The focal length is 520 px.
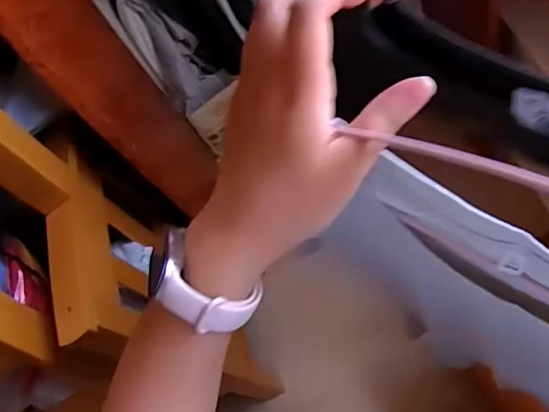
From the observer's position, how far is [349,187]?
0.772 ft

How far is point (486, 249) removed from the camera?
25.1cm

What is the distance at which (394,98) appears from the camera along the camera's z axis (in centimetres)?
23.2

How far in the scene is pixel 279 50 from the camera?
22.8 centimetres

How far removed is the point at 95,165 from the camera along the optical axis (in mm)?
1059

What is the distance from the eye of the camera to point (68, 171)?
0.909 metres

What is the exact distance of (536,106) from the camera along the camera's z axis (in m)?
0.264
